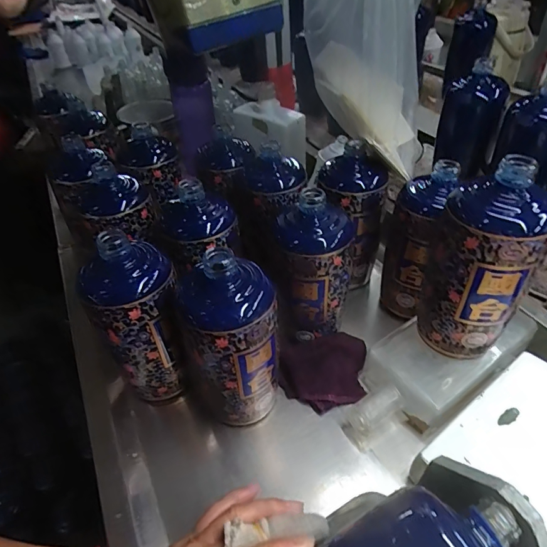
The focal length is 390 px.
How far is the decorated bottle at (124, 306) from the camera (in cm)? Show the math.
Edges: (130, 238), (142, 399)
Actual size ≈ 15.4 cm
Size in the image = √((142 - 130)² + (399 - 238)²) = 161 px
Distance = focal length × actual size / size in the image = 390 × 15.4 / 161 = 37.3 cm
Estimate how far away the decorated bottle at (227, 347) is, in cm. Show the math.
Edges: (227, 248), (226, 424)
Actual size ≈ 15.7 cm
Size in the image = √((227 - 226)² + (424 - 248)²) = 176 px
Distance = focal length × actual size / size in the image = 390 × 15.7 / 176 = 34.8 cm
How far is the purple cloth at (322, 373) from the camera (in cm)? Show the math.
Edges: (279, 365), (364, 365)
Actual size ≈ 9.0 cm
Size in the image = 364 - 279 = 85 px
Distance = focal length × actual size / size in the image = 390 × 9.0 / 85 = 41.3 cm
